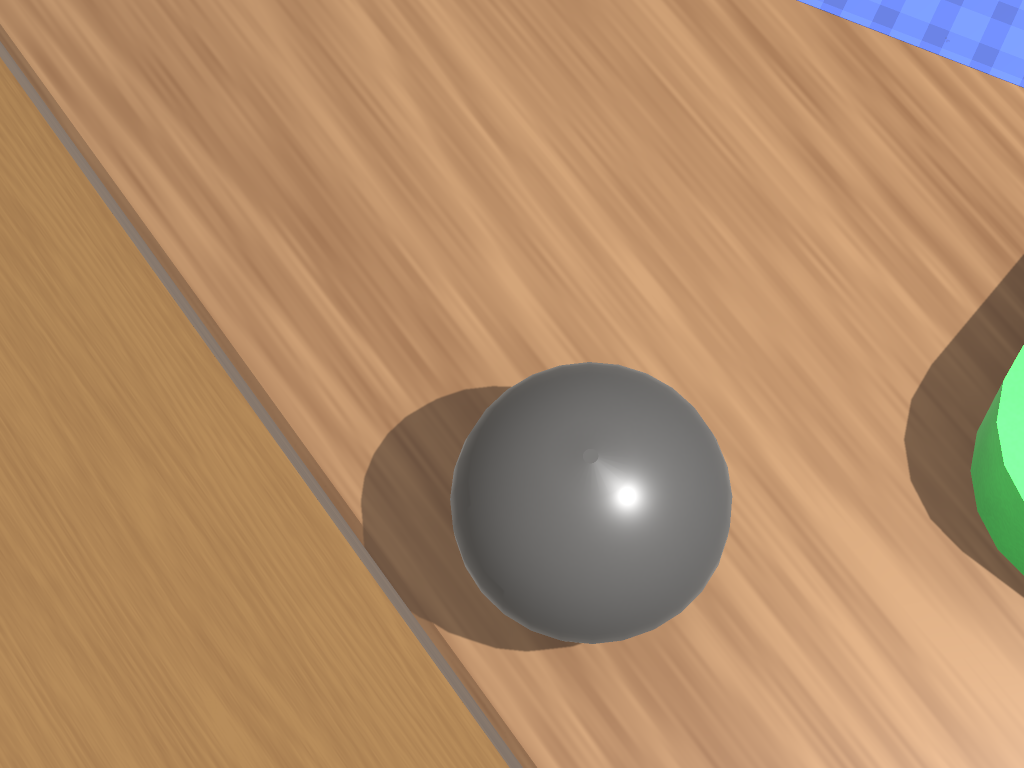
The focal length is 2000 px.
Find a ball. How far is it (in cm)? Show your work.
Location: (591, 503)
Edges: (492, 404), (690, 602)
Span in pixels = √((690 - 492)² + (602 - 404)²) = 280 px
True span ≈ 4.9 cm
Depth = focal length × true span / span in pixels = 2000 × 4.9 / 280 = 35.0 cm
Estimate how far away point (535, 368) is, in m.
0.396
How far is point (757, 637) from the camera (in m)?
0.374
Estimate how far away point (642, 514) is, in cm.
33.5
